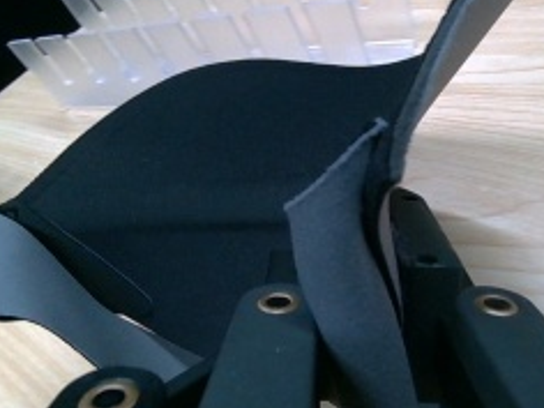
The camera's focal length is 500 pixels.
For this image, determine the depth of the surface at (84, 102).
42.6 cm
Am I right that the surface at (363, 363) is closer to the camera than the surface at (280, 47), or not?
yes
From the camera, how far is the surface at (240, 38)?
28.5 cm
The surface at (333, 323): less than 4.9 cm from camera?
no
